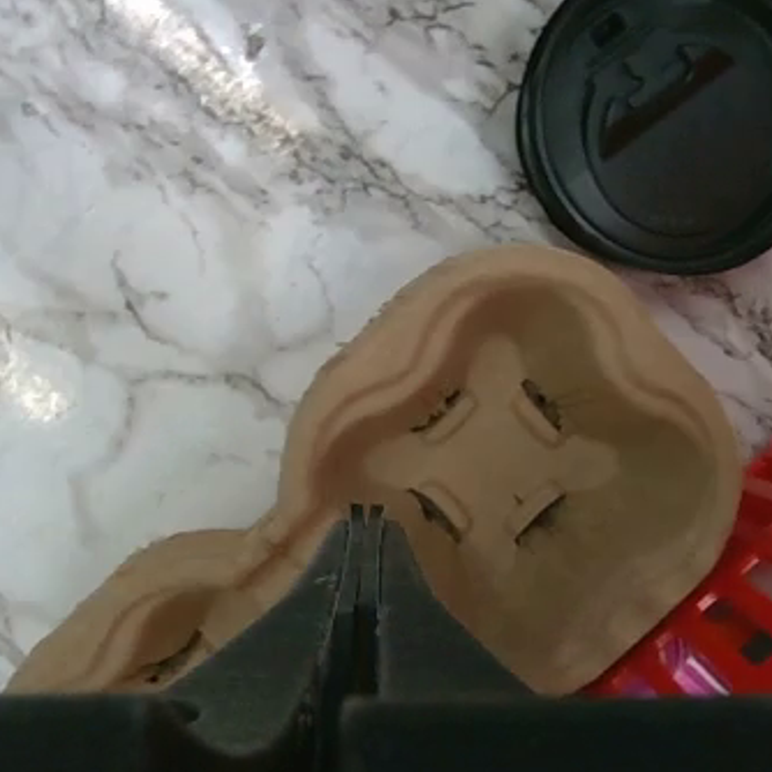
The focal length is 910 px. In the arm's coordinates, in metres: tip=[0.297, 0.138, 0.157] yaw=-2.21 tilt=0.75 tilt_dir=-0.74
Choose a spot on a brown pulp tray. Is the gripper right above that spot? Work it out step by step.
Brown pulp tray: pixel (551, 456)
Spot straight below the gripper: (351, 457)
Gap right in the image ≈ 0.059 m
Gap up in the image ≈ -0.005 m
Image right, in the arm's axes = (cos(yaw), sin(yaw)) = (cos(-2.21), sin(-2.21)) = (-0.597, -0.803)
Image up, in the arm's axes = (-sin(yaw), cos(yaw)) = (0.803, -0.597)
Move = gap right · image right + gap up · image up = 0.059 · (-0.597, -0.803) + (-0.005) · (0.803, -0.597) = (-0.039, -0.044) m
Goal = tip + move = (0.297, 0.138) + (-0.039, -0.044) = (0.258, 0.094) m
Length of the move = √((-0.039)² + (-0.044)²) = 0.059 m
Lined up (within 0.02 m)? 0.059 ≥ 0.02, so no
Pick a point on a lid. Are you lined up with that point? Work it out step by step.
Lid: pixel (685, 93)
Spot straight below the gripper: (351, 457)
Gap right in the image ≈ 0.099 m
Gap up in the image ≈ 0.100 m
Image right, in the arm's axes = (cos(yaw), sin(yaw)) = (cos(-2.21), sin(-2.21)) = (-0.597, -0.803)
Image up, in the arm's axes = (-sin(yaw), cos(yaw)) = (0.803, -0.597)
Move = gap right · image right + gap up · image up = 0.099 · (-0.597, -0.803) + 0.100 · (0.803, -0.597) = (0.021, -0.139) m
Goal = tip + move = (0.297, 0.138) + (0.021, -0.139) = (0.318, -0.001) m
Length of the move = √(0.021² + (-0.139)²) = 0.141 m
Lined up (within 0.02 m)? 0.141 ≥ 0.02, so no
